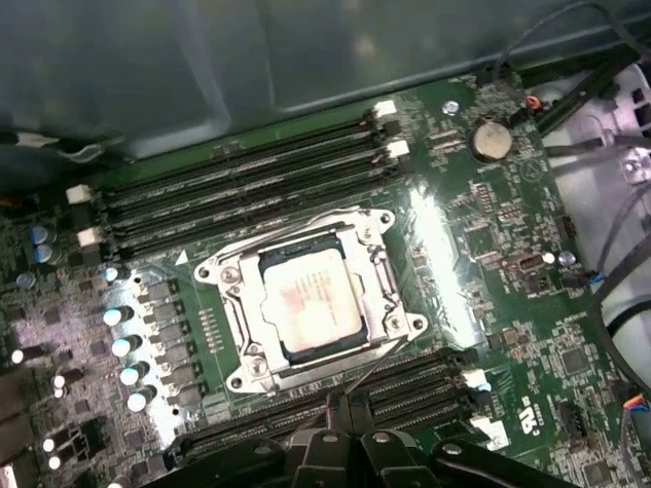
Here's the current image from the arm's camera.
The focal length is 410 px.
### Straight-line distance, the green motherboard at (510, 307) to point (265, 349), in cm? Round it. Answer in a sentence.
The real-world distance between the green motherboard at (510, 307) and point (265, 349) is approximately 13 cm.

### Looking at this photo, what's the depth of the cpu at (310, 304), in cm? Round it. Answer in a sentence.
From the lens, the cpu at (310, 304) is about 20 cm away.

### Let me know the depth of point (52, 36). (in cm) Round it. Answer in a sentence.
From the viewpoint of this photo, point (52, 36) is 11 cm away.

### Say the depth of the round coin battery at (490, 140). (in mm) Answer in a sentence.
The estimated depth of the round coin battery at (490, 140) from the camera is 211 mm.

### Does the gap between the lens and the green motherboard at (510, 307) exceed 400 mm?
No.

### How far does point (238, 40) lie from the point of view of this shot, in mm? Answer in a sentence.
Along the camera's viewing axis, point (238, 40) is 136 mm out.

